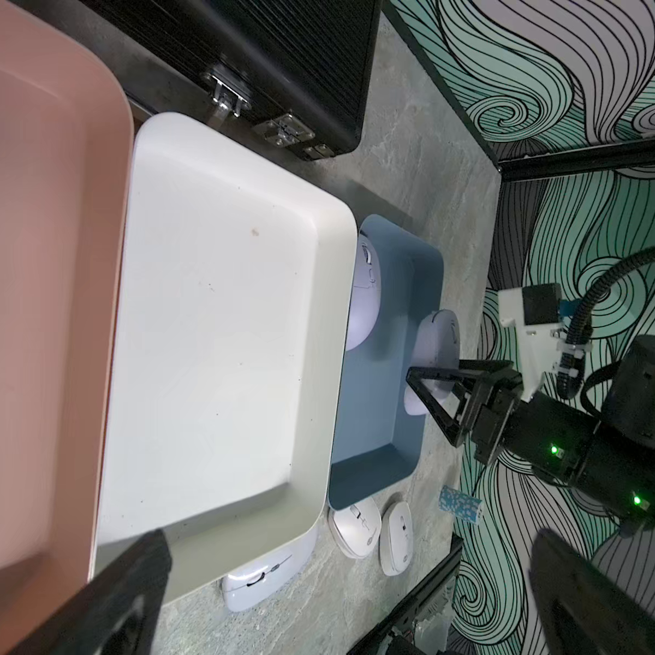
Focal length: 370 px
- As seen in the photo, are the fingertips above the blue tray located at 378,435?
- no
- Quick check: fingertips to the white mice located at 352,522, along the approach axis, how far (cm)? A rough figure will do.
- 21 cm
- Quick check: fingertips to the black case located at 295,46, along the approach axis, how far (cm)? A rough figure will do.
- 21 cm
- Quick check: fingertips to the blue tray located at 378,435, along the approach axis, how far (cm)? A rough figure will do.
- 30 cm
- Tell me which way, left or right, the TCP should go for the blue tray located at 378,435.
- right
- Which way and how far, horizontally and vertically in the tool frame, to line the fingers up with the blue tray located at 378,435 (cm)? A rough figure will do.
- 4 cm to the right, then 23 cm down
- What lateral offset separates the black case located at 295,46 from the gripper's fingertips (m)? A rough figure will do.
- 0.03 m to the left
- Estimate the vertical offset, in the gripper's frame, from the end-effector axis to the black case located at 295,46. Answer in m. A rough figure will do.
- 0.13 m up
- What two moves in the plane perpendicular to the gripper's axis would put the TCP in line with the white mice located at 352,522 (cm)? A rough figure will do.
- 1 cm to the right, then 27 cm down
